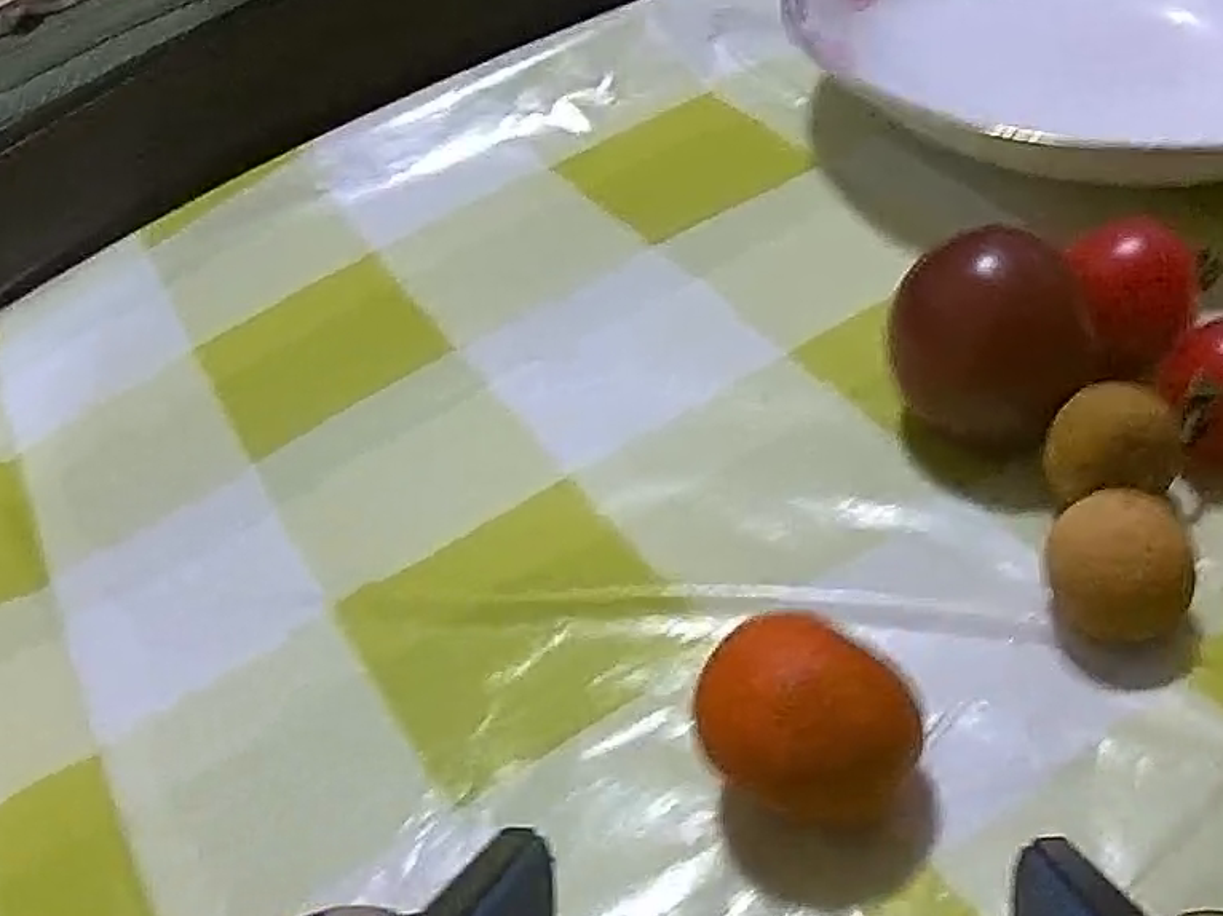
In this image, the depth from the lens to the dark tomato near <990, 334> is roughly 21.2 cm.
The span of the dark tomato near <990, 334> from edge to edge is 3.8 cm.
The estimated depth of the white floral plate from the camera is 32.6 cm.
